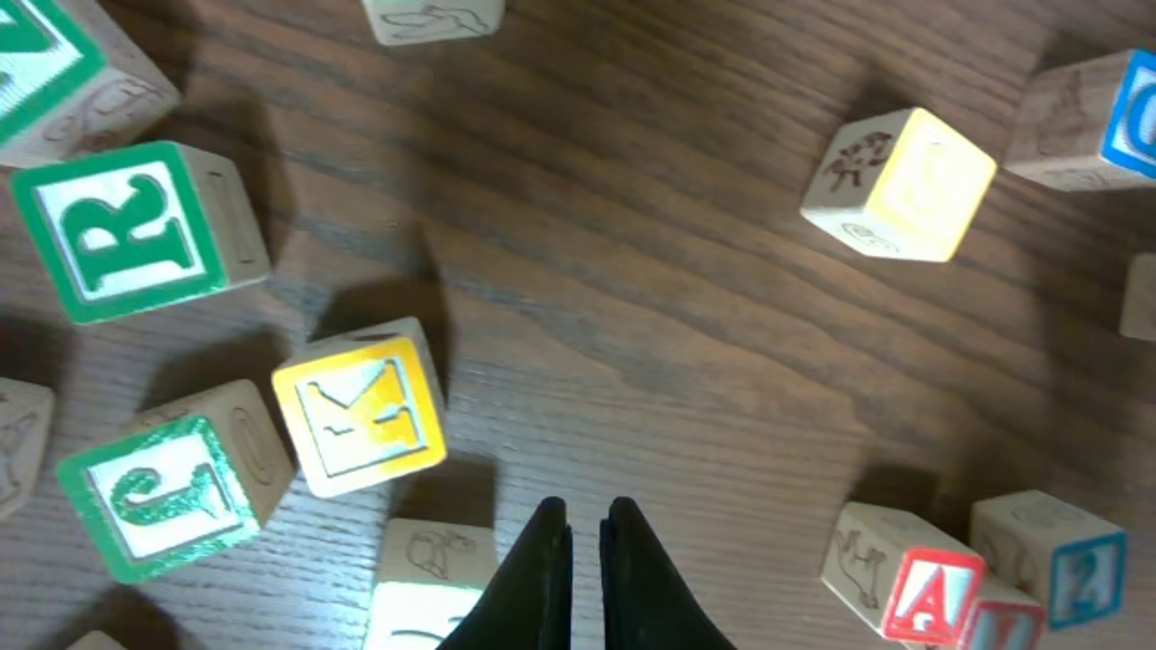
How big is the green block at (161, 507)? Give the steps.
Actual size ≈ 2.9 cm
Endpoints: (133, 436), (183, 563)
Apparent size = √((183 - 133)² + (563 - 436)²) = 136 px
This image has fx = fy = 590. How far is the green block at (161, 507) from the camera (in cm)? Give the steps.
Distance from the camera = focal length · actual size / apparent size = 590 · 2.9 / 136 = 12.6 cm
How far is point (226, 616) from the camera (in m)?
0.16
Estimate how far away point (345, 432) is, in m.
0.13
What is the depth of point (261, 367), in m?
0.15
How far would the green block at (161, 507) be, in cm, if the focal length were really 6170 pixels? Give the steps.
Distance from the camera = focal length · actual size / apparent size = 6170 · 2.9 / 136 = 131.6 cm
